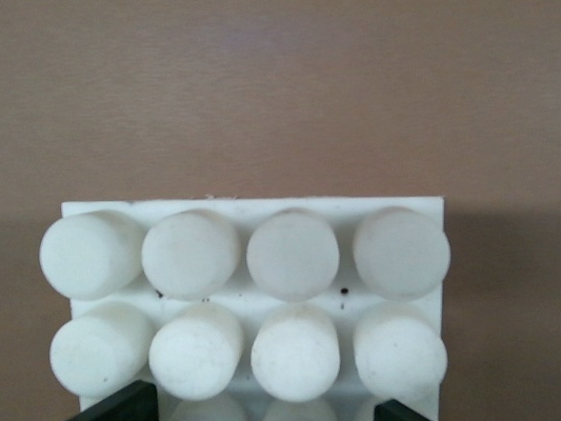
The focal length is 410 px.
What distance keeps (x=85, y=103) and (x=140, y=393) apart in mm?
99

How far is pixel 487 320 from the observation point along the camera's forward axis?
0.447 feet

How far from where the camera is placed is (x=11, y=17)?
0.477ft

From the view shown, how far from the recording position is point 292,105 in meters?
0.138

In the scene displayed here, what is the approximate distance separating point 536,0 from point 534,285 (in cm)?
9.3

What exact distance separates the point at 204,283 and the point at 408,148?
0.079 metres

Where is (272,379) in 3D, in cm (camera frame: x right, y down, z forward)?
(-0.2, 5.0, 11.9)

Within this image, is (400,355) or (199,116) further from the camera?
(199,116)

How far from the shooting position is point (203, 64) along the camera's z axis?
0.140 m

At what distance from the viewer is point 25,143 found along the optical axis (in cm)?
14.9

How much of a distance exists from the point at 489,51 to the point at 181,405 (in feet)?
0.511

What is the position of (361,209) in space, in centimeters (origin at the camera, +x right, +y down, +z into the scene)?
(2.6, 0.0, 12.8)

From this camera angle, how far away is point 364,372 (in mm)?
120

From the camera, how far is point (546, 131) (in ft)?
0.424

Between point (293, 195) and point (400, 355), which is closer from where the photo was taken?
point (400, 355)

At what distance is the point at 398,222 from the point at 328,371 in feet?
0.159

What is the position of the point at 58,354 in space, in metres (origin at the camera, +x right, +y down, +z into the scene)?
(-0.068, 0.044, 0.127)

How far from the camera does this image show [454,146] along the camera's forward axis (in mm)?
133

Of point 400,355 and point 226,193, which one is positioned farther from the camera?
point 226,193

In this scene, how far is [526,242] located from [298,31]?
0.343 feet

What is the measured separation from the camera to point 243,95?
13.9 cm
